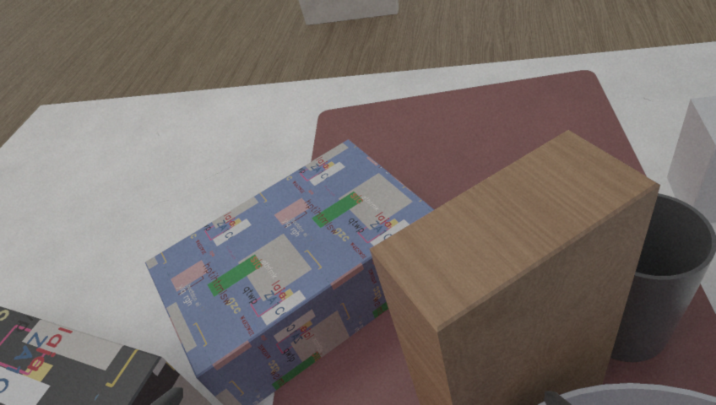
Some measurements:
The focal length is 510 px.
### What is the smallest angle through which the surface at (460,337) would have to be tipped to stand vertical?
0°

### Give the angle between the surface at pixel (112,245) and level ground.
0°

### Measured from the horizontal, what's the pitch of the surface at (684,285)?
89°

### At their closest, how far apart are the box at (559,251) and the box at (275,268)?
2.3 in

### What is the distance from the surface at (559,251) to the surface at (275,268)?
6.1 in

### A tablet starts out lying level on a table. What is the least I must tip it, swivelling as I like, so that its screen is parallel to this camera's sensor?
45°

